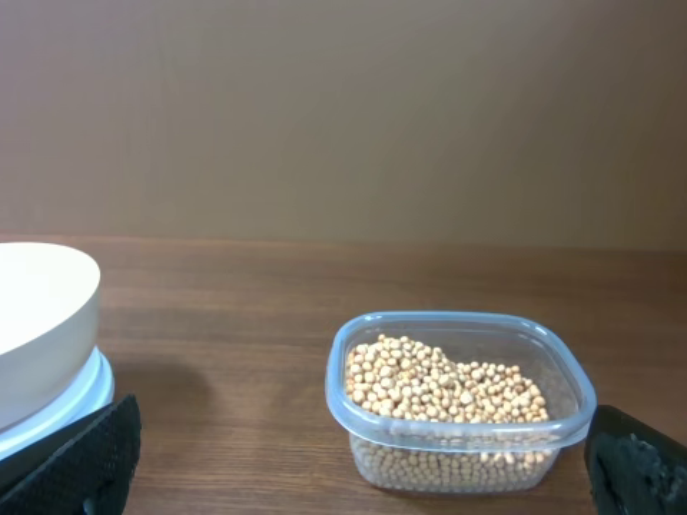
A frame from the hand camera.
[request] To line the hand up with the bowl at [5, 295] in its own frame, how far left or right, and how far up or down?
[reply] left: 0.280 m, down: 0.103 m
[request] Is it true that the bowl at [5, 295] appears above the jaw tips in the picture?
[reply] yes
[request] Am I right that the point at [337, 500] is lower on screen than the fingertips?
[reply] yes
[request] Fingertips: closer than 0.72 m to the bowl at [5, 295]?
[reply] yes
